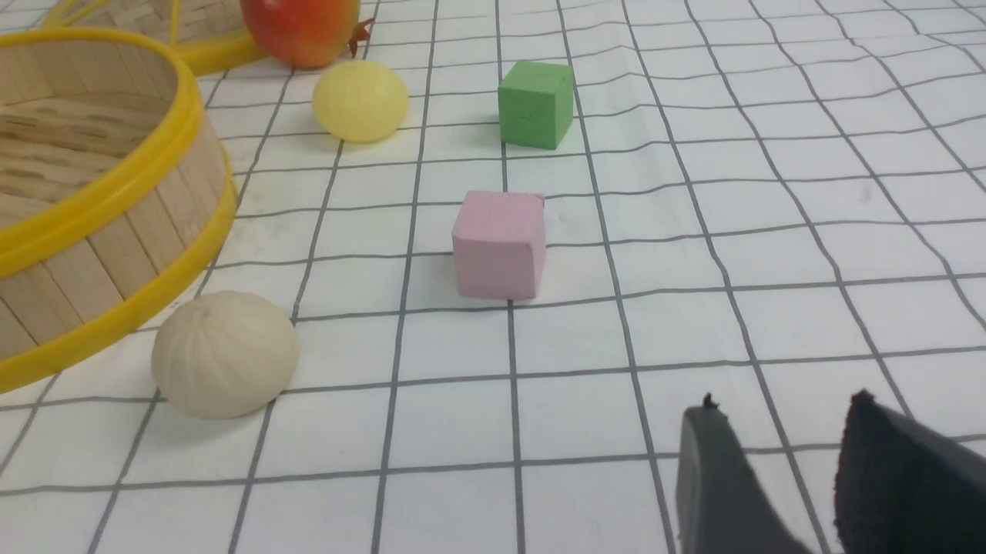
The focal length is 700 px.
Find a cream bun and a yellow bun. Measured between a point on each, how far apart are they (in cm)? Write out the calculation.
Cream bun: pixel (225, 353), depth ≈ 25.3 cm
Yellow bun: pixel (360, 99), depth ≈ 39.2 cm
Difference in the image plane ≈ 13.1 cm
Depth difference = 39.2 - 25.3 = 13.9 cm
Total distance = √(difference in the image plane² + depth difference²) = √(13.1² + 13.9²) = 19.1 cm
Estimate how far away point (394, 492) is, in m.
0.244
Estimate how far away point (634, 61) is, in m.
0.463
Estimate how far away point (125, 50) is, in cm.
39.1
